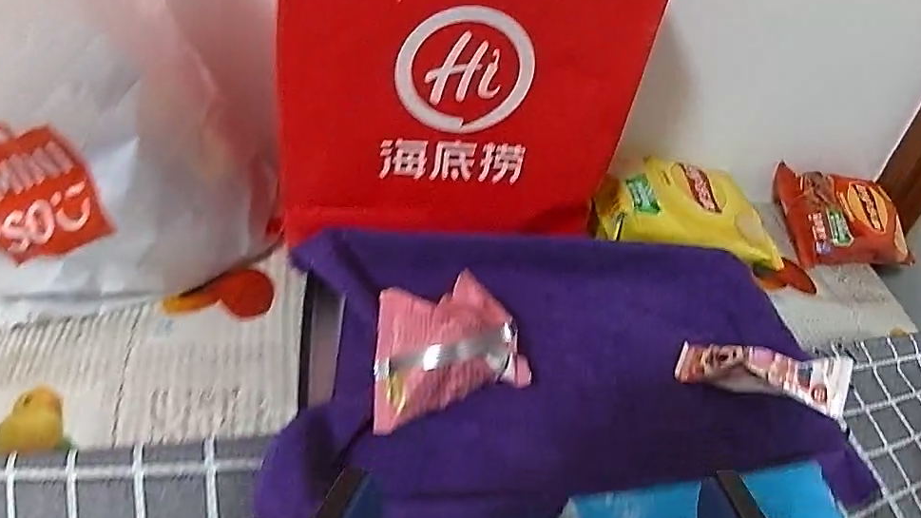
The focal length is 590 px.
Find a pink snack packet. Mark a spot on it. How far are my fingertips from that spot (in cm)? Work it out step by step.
Where the fingertips would meet: pixel (538, 482), depth ≈ 13.1 cm
Pink snack packet: pixel (442, 349), depth ≈ 31.4 cm
Forward = object depth − fingertip depth = 31.4 − 13.1 = 18.3 cm
Right of the fingertips ≈ -5.2 cm
Down from the fingertips ≈ -2.4 cm
Straight-line distance = √(forward² + right² + down²) = √(18.3² + (-5.2)² + (-2.4)²) = 19.2 cm
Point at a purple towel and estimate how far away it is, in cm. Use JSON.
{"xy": [605, 318], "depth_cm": 42.5}
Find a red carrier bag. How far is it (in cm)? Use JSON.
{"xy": [468, 23], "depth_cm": 30.2}
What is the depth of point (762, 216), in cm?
61.3
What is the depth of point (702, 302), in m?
0.458
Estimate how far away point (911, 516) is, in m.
0.359
